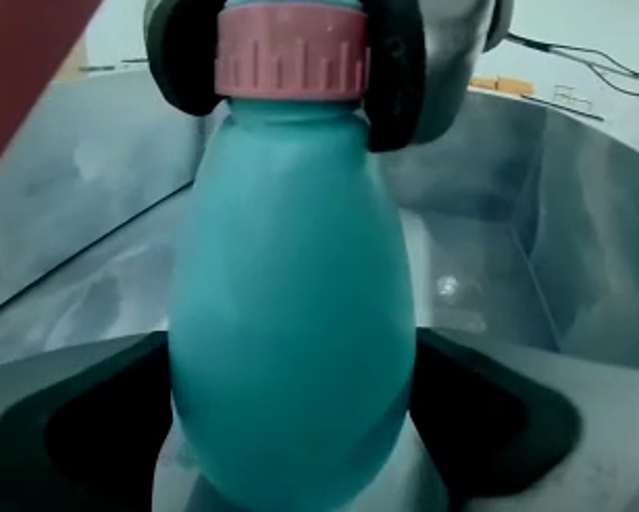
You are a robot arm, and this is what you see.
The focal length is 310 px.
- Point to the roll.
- I can't see the roll here.
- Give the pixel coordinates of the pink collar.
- (290, 53)
